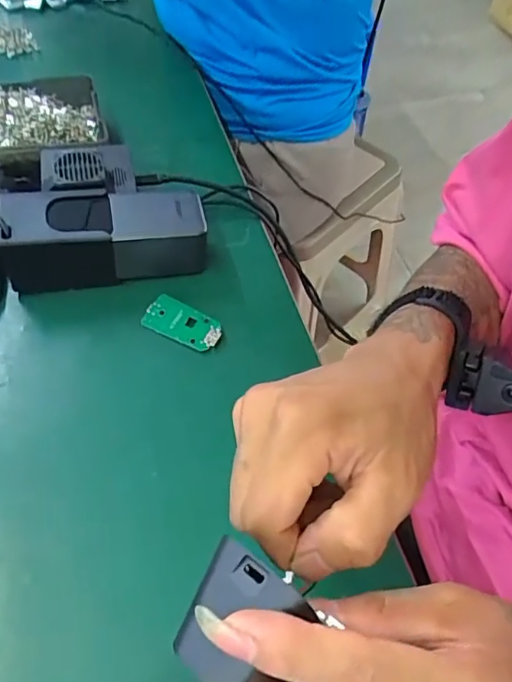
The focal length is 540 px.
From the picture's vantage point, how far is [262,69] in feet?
2.231

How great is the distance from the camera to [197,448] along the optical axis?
38.0 cm

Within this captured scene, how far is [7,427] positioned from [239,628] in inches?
10.81

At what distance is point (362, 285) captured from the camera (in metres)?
1.397

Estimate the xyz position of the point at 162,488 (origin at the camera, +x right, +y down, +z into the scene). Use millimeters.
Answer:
(-63, 99, 362)

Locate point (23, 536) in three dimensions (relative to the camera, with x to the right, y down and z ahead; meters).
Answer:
(-0.144, 0.121, 0.333)

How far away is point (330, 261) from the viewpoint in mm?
921

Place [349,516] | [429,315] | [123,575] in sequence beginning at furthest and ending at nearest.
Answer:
[123,575] → [429,315] → [349,516]

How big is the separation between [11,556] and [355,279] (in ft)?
3.791

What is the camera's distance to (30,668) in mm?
293

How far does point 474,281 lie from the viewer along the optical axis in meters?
0.377

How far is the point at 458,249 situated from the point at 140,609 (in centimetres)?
32.7

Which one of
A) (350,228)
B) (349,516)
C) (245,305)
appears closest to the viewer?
(349,516)

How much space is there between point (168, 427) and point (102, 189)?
0.672 ft

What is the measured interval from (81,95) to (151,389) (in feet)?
1.163

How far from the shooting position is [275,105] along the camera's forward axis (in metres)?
0.706

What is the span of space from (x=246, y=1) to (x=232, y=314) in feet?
1.630

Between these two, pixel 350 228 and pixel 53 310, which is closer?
pixel 53 310

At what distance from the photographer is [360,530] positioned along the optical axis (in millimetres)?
196

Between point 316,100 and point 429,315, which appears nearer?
point 429,315

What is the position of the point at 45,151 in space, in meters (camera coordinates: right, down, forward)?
(-0.185, -0.167, 0.483)

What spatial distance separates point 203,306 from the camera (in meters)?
0.450

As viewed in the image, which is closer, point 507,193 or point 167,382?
point 507,193
